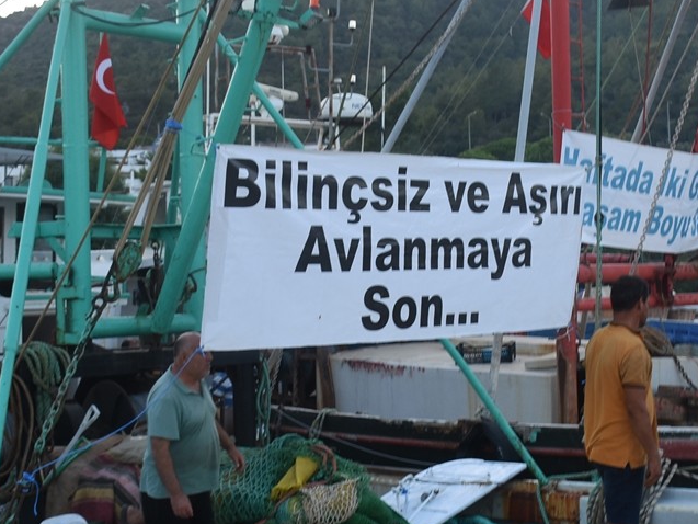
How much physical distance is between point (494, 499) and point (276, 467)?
1724 mm

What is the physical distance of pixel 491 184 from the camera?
6.06 m

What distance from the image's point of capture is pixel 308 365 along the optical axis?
1215 centimetres

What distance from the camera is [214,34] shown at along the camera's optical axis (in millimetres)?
5665

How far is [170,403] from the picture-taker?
5.27 metres

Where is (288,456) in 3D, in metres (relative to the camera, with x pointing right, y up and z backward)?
(-0.31, -0.99, -6.23)

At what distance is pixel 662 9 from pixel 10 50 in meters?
49.8

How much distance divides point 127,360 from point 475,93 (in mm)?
53000

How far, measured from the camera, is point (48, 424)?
568 centimetres

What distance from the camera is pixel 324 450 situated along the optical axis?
6337 mm

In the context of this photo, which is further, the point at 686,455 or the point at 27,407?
the point at 686,455

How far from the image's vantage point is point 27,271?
19.6 ft

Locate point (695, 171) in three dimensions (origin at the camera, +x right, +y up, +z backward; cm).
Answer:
(287, 75, -1011)

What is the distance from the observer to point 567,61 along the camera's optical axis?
9.40m

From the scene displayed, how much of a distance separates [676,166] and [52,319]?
5059mm

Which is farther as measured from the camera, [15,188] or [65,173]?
[15,188]

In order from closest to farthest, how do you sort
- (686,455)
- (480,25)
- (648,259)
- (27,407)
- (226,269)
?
(226,269)
(27,407)
(686,455)
(648,259)
(480,25)

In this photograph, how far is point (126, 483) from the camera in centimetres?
622

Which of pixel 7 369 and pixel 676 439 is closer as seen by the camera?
pixel 7 369

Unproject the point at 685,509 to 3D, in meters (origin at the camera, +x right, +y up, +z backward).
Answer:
(1.86, -1.37, -6.71)

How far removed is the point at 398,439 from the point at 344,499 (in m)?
3.84

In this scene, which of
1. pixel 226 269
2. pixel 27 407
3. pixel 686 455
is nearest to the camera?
pixel 226 269

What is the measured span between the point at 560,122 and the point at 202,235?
3.89 meters
